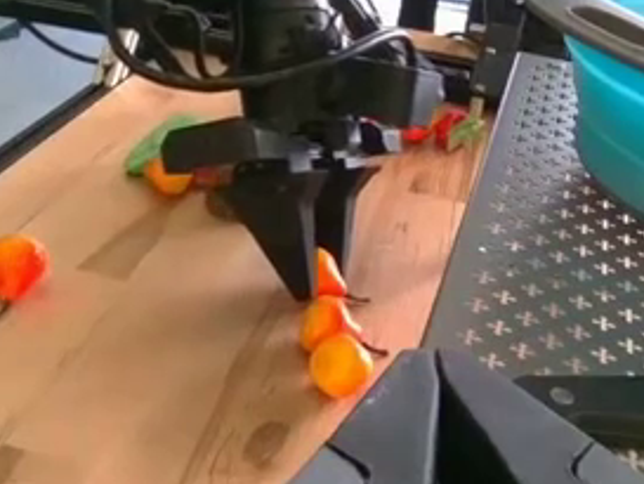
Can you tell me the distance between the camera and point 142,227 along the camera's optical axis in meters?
0.502

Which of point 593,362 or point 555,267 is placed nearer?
point 593,362

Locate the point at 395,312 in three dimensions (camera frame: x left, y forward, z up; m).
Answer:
(-0.044, 0.451, -0.042)

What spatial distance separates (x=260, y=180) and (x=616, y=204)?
0.604ft

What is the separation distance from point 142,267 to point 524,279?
277 millimetres

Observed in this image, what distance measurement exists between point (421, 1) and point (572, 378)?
862 mm

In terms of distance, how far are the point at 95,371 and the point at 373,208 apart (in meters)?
0.234

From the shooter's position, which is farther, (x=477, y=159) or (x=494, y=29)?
(x=494, y=29)

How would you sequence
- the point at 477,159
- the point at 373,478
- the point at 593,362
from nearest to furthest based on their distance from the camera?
the point at 373,478 → the point at 593,362 → the point at 477,159

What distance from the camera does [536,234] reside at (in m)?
0.274

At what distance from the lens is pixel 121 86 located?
2.229 ft

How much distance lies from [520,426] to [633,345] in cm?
16.7

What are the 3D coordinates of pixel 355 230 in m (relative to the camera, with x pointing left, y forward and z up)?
(-0.024, 0.521, 0.008)

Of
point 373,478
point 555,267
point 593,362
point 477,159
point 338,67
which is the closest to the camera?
point 373,478

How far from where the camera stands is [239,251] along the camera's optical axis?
0.488 m

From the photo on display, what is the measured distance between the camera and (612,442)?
18.9cm

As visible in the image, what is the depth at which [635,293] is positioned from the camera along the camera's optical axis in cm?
24.7

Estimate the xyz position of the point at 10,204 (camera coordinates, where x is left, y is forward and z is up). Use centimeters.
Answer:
(20.1, 51.0, 2.5)

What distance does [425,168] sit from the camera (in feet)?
1.970

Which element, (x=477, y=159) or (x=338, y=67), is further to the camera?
(x=477, y=159)

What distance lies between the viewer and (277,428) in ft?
1.211

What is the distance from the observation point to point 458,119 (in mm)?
642

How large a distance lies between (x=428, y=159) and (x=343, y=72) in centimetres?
23.0
